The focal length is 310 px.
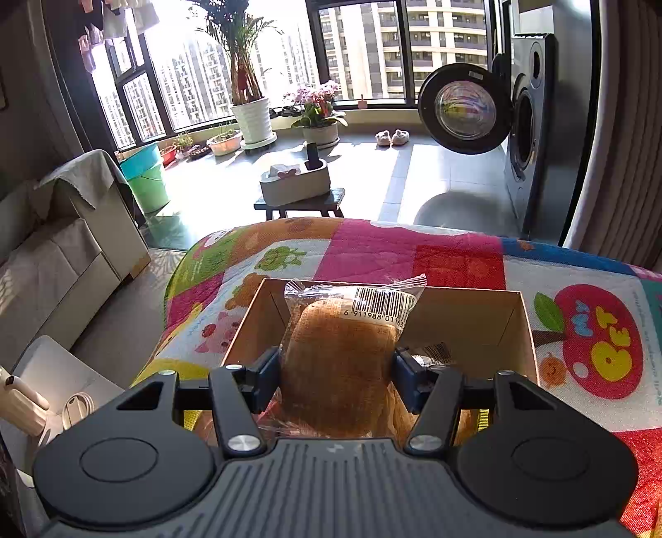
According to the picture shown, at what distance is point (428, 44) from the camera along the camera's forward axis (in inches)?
68.27

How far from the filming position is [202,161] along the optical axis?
8.106 ft

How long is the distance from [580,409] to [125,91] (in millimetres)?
4443

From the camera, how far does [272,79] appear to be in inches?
86.92

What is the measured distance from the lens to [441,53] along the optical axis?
5.750ft

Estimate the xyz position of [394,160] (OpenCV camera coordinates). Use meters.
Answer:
(0.354, -0.737, 1.787)

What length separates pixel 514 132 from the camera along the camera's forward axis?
1216 mm

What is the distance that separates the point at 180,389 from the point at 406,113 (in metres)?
2.468

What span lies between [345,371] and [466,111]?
5.360 ft

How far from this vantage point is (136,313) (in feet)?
3.600

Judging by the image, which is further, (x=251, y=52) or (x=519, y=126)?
(x=251, y=52)

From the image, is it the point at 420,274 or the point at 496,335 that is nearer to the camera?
the point at 496,335

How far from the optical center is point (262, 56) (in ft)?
6.771

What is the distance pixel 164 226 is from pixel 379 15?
2155mm

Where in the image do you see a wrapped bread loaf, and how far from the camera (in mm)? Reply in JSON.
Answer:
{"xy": [337, 372], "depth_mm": 119}

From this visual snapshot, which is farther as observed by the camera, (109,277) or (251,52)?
(251,52)

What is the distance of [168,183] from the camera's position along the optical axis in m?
2.267

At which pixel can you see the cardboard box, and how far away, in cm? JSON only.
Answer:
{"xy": [522, 331], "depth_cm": 18.3}

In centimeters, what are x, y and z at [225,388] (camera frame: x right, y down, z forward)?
(-3.2, 3.1, 8.0)
